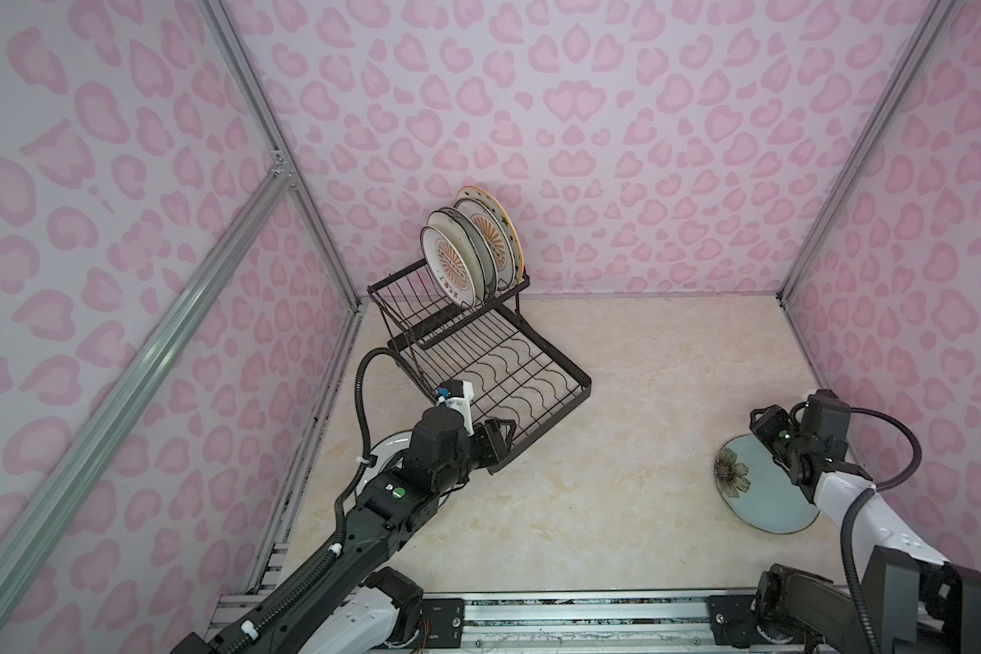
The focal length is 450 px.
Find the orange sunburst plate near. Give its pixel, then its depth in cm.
(445, 267), 95.9 cm
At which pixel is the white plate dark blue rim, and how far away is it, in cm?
(479, 240), 82.3 cm
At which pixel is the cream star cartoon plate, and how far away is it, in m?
(464, 193), 0.901 m
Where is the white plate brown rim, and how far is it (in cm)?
(441, 221), 83.5 cm
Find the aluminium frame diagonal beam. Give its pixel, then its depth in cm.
(137, 358), 61.4 cm
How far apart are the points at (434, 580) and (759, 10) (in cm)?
113.5
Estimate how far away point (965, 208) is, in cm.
74.6
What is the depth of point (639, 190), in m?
1.032
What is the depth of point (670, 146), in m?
0.961
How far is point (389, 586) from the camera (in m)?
0.657
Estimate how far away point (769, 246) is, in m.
1.150
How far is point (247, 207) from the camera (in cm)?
83.5
